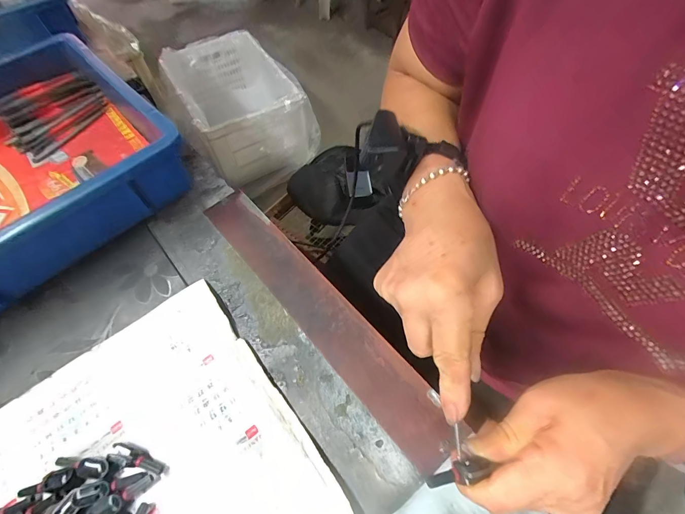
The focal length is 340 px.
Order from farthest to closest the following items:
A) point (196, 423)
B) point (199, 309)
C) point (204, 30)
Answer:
point (204, 30)
point (199, 309)
point (196, 423)

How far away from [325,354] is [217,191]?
22.8 centimetres

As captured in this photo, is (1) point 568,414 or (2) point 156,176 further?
(2) point 156,176

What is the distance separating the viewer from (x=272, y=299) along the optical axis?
1.037ft

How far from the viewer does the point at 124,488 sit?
0.24m

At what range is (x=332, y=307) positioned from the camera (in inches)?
12.18

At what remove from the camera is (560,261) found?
0.23 meters

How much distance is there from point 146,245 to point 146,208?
1.50 inches

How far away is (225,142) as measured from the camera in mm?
1079

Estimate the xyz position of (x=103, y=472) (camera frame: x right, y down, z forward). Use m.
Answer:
(-0.174, 0.157, 0.245)

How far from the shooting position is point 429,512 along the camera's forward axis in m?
0.23

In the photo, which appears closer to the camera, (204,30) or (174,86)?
(174,86)

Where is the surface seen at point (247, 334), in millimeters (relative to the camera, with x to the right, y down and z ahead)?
(-85, 70, 301)

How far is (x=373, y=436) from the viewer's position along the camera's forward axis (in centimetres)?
25.8

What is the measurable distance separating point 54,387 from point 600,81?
43.8 centimetres

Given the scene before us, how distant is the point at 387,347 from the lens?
289 mm

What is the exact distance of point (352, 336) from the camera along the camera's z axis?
0.29 m

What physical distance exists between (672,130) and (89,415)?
16.81 inches

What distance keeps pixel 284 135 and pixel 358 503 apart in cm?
111.9

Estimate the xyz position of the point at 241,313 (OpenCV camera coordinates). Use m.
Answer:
(-0.093, 0.052, 0.313)

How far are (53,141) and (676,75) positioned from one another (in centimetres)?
59.6

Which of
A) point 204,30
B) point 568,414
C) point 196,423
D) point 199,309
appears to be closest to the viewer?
point 568,414

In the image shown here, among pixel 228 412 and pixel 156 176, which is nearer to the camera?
pixel 228 412
